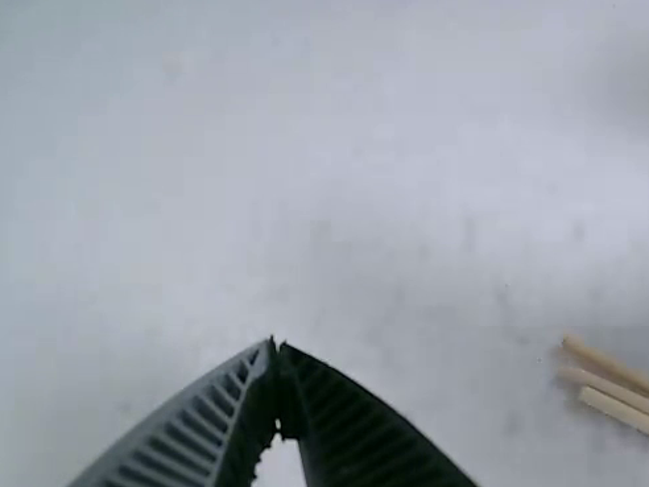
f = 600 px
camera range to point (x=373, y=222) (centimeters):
26.1
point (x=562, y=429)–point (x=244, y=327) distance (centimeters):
11.9
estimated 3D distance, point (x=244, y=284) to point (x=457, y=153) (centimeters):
11.5
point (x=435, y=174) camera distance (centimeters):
27.3
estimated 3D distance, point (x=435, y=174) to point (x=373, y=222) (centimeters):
3.8
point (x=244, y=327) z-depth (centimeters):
23.8
